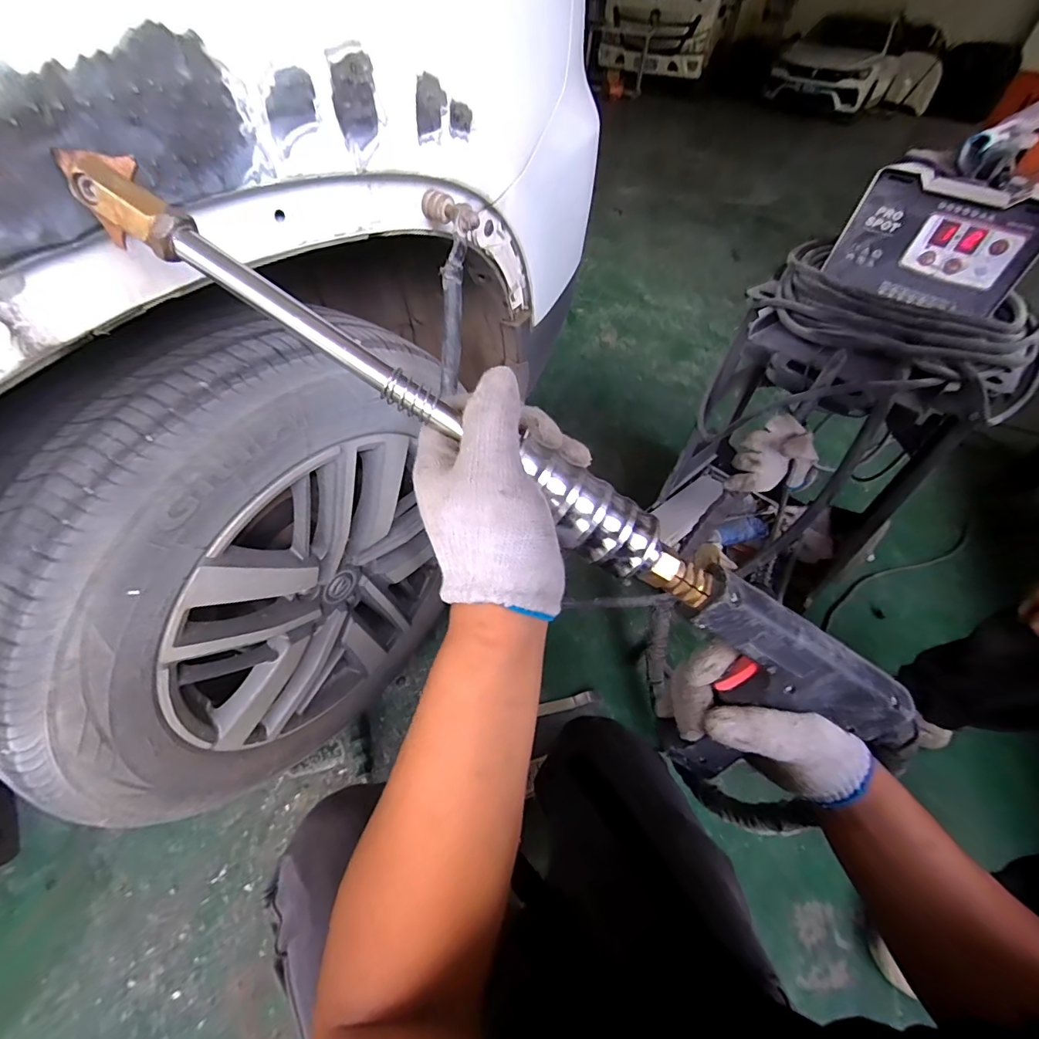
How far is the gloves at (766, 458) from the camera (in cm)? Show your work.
Edge pixels: (732, 459), (818, 459)
Real span ≈ 12.6 cm
Span in pixels = 818 - 732 = 86 px
Focal length ≈ 470 px
Depth = focal length · real span / span in pixels = 470 · 12.6 / 86 = 68.9 cm
